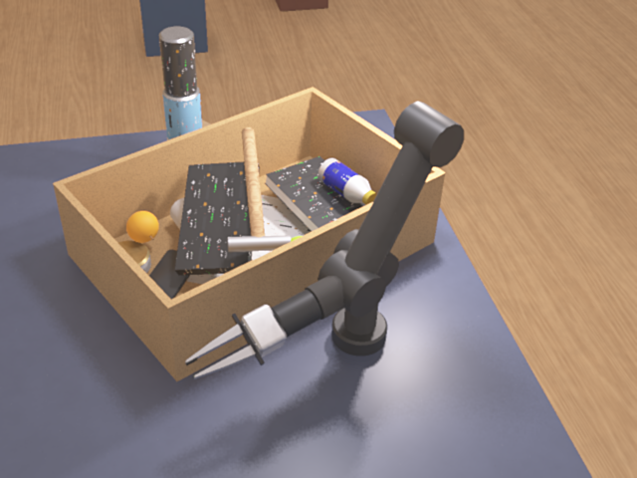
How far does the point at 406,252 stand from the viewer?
1597 millimetres

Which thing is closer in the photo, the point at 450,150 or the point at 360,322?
the point at 450,150

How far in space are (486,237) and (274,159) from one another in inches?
44.56

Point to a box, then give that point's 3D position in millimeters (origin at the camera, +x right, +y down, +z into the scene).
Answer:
(213, 219), at (-195, -36, 1517)

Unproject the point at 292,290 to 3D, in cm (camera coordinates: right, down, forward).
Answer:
(-4.6, 8.9, 141.8)

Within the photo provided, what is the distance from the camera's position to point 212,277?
153.8cm

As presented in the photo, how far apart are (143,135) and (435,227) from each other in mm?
737

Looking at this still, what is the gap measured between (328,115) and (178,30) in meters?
0.363

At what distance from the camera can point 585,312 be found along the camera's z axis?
8.021 feet

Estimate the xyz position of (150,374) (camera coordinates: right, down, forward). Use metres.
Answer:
(-0.279, 0.226, 1.355)

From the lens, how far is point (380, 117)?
2.009 meters

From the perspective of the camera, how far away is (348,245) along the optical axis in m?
1.305

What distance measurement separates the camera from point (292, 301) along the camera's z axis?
123.0cm

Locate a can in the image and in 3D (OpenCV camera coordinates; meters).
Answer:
[178,61], at (-0.269, -0.342, 1.569)

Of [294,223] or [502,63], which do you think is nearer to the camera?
[294,223]

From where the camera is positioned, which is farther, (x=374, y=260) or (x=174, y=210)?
(x=174, y=210)

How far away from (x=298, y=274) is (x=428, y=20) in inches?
112.79

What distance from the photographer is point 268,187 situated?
176.3 cm

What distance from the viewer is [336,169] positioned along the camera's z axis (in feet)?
5.373
